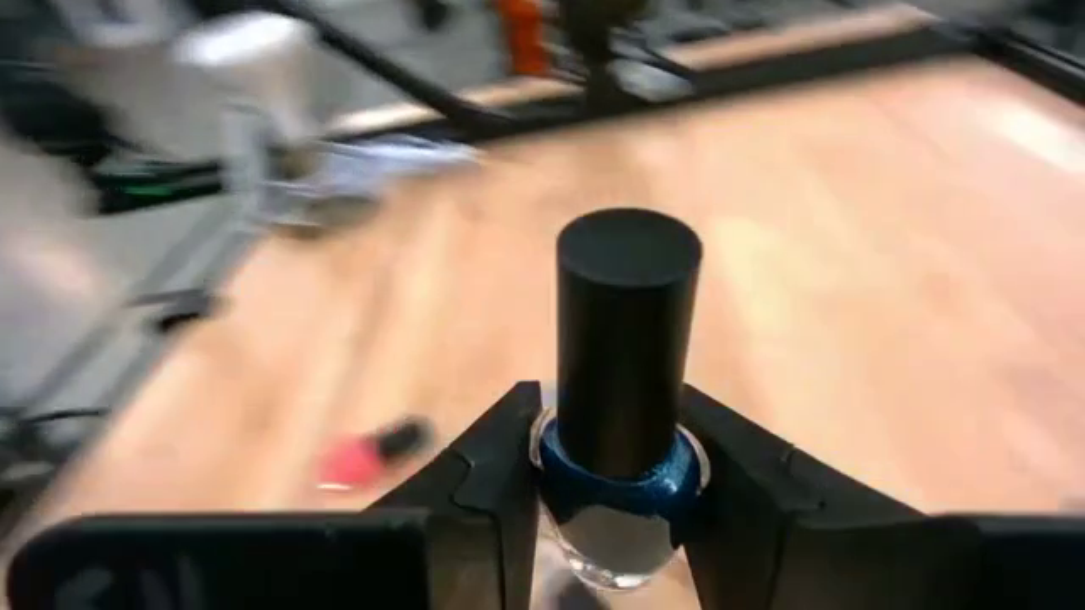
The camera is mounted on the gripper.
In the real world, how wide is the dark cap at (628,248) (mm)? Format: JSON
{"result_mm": 16}

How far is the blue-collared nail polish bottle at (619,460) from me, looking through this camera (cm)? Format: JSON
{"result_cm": 7}

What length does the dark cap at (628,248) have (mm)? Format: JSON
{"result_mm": 36}

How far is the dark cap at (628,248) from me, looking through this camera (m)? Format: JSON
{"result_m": 0.07}

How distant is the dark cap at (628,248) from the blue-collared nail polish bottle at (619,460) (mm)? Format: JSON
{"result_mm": 28}

